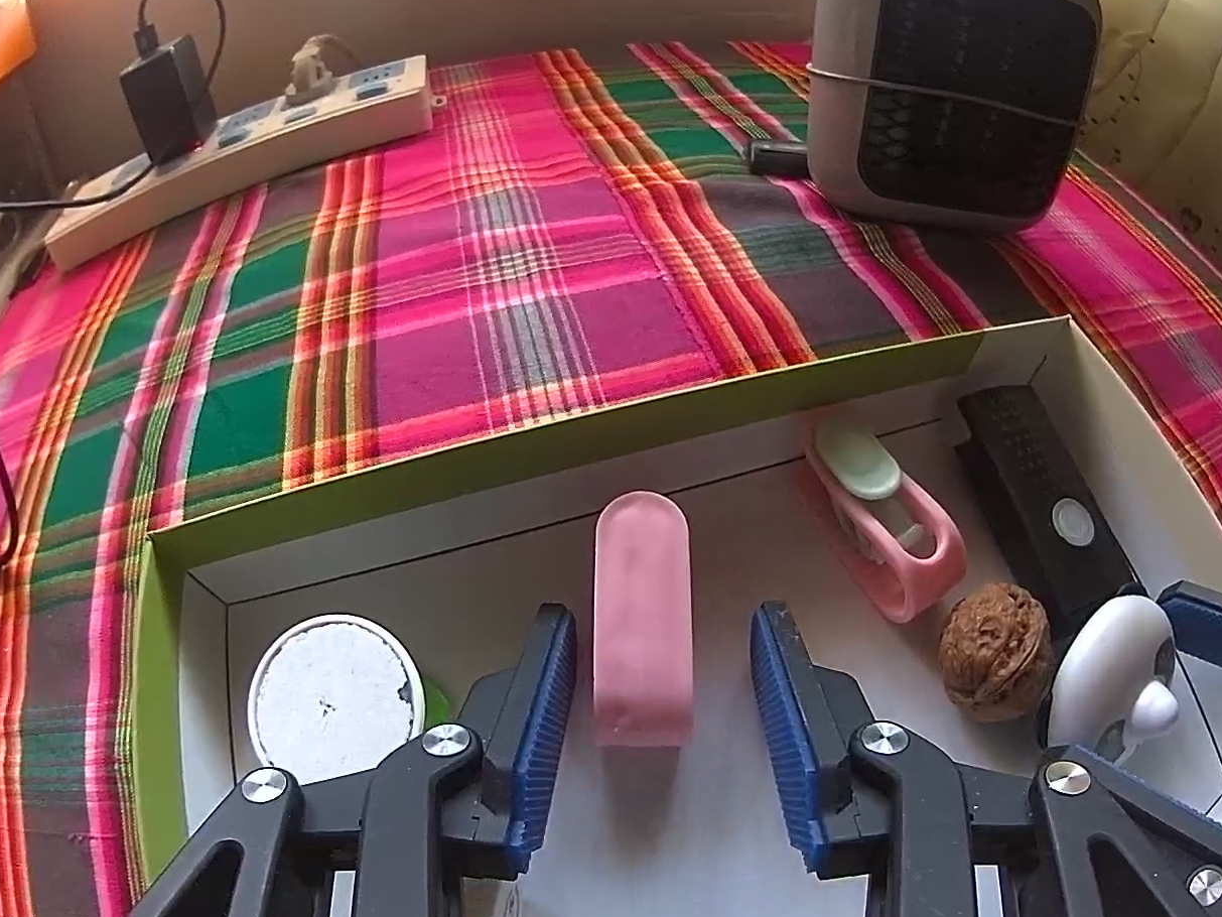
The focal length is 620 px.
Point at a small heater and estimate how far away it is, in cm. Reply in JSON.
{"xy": [954, 38], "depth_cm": 16.0}
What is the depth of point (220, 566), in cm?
11.3
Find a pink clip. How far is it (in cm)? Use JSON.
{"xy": [899, 579], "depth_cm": 12.7}
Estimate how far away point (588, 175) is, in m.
0.242
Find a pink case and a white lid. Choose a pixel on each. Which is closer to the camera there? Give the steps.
Pink case: pixel (641, 534), depth ≈ 11.4 cm
White lid: pixel (333, 698), depth ≈ 8.6 cm
Comparison: 8.6 < 11.4
Answer: white lid
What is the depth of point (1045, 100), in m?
0.172
